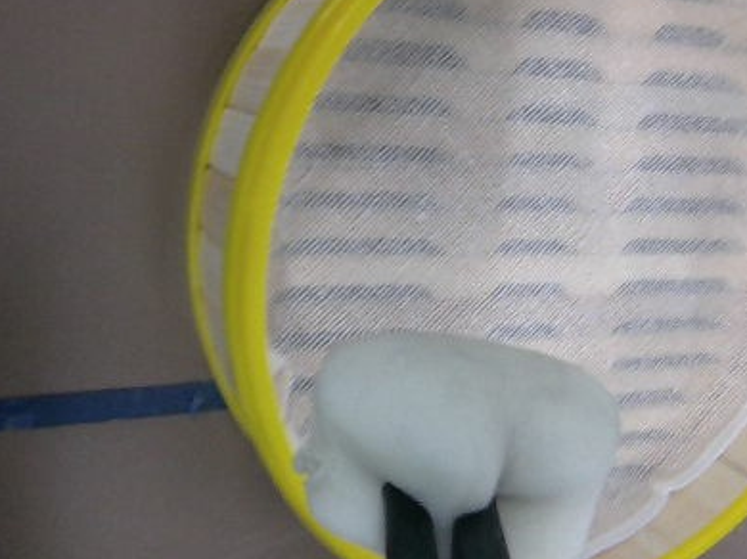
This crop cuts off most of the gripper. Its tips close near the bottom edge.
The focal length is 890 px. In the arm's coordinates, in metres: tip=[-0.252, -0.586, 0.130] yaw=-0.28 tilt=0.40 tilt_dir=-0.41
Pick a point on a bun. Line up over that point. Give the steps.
Bun: at (458, 445)
Where the gripper would land: (269, 370)
Error right in the picture ≈ -0.002 m
Error up in the picture ≈ 0.024 m (measured in the arm's xy plane; from this camera angle, the point appears below the landing spot)
Picture right, in the arm's axes = (cos(yaw), sin(yaw)) = (cos(-0.28), sin(-0.28)) = (0.961, -0.276)
Picture up, in the arm's axes = (-sin(yaw), cos(yaw)) = (0.276, 0.961)
Move = error right × picture right + error up × picture up = -0.002 × (0.961, -0.276) + 0.024 × (0.276, 0.961) = (0.005, 0.024) m
Goal = tip + move = (-0.252, -0.586) + (0.005, 0.024) = (-0.247, -0.562) m
Length of the move = √(0.005² + 0.024²) = 0.025 m
Lined up to begin with (within 0.02 m)? 0.025 ≥ 0.02, so no
